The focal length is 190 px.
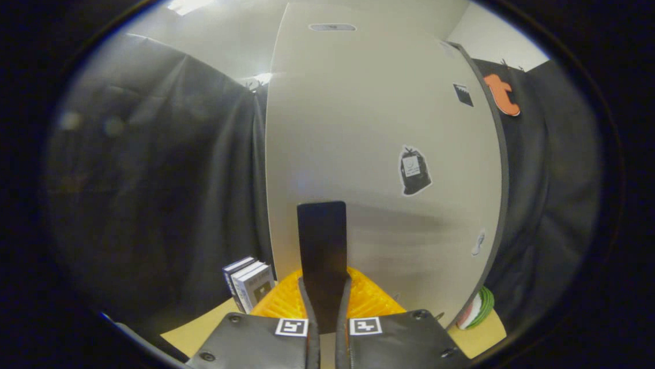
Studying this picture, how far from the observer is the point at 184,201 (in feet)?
1.99

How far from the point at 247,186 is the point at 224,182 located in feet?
0.40

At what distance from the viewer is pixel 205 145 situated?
0.71m

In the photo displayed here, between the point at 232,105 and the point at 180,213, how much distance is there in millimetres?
664

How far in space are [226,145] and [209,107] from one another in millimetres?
245

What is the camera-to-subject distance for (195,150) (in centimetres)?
66.6

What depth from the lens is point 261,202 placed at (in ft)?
2.86

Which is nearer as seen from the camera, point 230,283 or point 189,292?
point 230,283

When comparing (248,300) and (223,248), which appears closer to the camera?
(248,300)

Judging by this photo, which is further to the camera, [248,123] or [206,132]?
[248,123]

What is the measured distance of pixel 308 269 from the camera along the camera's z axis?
112 mm

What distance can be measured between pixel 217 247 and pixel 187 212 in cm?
23.2

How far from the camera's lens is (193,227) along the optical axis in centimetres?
62.8

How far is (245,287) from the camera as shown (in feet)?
1.22

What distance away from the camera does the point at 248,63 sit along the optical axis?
135.5cm

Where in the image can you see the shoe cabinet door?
(381, 120)

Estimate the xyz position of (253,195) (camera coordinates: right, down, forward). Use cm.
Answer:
(-36.2, 6.0, 88.1)

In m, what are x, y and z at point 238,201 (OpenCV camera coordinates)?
(-0.426, 0.092, 0.836)
